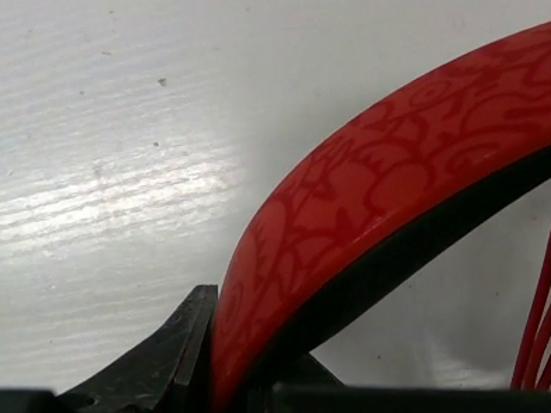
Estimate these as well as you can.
range to the spot at x=200, y=66	20.5 cm
depth reading for the spot at x=155, y=17	20.4 cm
d(the spot at x=432, y=59, the spot at x=494, y=285)	8.7 cm
camera depth of the spot at x=28, y=54	20.4 cm
viewer distance to the spot at x=494, y=285	21.0 cm
